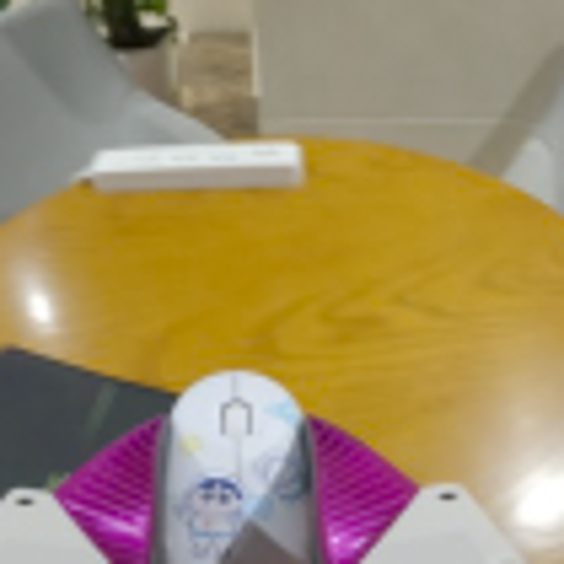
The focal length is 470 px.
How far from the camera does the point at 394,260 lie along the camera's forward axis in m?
0.439

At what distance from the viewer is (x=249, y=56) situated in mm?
3033

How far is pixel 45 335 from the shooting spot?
1.247 feet

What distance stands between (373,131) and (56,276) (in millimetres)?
799

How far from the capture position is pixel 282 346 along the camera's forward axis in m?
0.375

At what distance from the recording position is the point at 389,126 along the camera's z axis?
1003 mm

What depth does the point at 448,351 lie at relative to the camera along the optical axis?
1.207ft

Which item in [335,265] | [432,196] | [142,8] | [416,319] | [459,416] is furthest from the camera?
[142,8]

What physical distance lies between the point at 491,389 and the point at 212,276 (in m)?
0.263

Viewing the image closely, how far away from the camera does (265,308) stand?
1.321 feet

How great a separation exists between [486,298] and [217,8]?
3714mm

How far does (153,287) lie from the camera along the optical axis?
42.0 centimetres

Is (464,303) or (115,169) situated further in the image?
(115,169)

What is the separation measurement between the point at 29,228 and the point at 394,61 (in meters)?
0.780

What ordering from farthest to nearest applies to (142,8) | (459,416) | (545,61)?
1. (142,8)
2. (545,61)
3. (459,416)

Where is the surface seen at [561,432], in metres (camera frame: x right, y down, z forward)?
(0.222, 0.122, 0.308)

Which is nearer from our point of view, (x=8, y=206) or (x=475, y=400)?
(x=475, y=400)

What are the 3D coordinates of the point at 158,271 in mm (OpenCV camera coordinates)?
(-116, -9, 435)

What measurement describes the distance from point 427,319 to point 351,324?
2.60 inches

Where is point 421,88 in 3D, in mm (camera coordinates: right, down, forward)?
(315, -417, 941)

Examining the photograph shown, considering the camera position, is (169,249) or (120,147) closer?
(169,249)

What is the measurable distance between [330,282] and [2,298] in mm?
321

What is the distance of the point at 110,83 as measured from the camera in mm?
984
